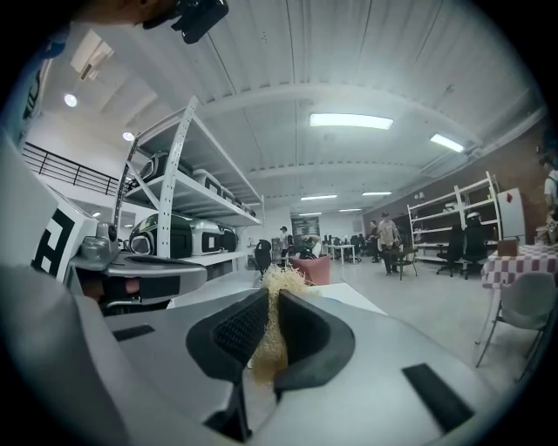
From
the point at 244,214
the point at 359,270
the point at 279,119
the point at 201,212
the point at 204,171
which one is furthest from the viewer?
the point at 359,270

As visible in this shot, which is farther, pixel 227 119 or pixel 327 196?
pixel 327 196

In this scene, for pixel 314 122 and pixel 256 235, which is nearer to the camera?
pixel 314 122

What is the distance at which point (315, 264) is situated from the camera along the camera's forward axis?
1.754 m

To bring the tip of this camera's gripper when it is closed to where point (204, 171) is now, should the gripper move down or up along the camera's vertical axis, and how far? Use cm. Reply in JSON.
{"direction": "up", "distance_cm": 47.3}

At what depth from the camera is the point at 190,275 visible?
0.119 metres

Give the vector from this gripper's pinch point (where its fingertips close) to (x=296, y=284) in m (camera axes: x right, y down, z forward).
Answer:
(0.026, 0.001, 0.010)

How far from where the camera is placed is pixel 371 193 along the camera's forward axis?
386.2 cm

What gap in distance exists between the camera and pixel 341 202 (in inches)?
198.76

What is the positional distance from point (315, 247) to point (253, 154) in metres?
2.165

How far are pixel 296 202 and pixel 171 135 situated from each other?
4.839 metres

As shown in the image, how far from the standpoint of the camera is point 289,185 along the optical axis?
3989 mm

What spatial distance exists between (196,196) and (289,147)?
220.1 centimetres

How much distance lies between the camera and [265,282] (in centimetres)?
11.6

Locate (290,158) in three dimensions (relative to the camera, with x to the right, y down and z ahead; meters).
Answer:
(0.325, -1.486, 2.700)

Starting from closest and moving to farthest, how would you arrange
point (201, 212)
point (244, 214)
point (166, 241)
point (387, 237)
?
point (166, 241)
point (201, 212)
point (244, 214)
point (387, 237)

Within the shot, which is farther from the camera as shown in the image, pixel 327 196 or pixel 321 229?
pixel 321 229

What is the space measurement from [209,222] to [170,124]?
751 mm

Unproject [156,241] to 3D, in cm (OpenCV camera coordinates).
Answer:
(-56.1, 7.1, 49.3)

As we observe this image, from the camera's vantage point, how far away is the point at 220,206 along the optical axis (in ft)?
3.480

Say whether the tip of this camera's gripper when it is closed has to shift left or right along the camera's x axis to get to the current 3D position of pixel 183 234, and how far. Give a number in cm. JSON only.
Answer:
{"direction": "left", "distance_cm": 51.9}

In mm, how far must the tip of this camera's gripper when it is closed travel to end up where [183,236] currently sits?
761

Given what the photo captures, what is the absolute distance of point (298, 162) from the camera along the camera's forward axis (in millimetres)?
2840

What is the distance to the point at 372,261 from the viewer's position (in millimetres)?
4385

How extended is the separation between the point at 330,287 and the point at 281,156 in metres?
2.616

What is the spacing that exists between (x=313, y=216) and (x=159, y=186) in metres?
5.327

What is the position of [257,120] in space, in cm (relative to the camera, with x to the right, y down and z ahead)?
(-27.4, -159.1, 165.8)
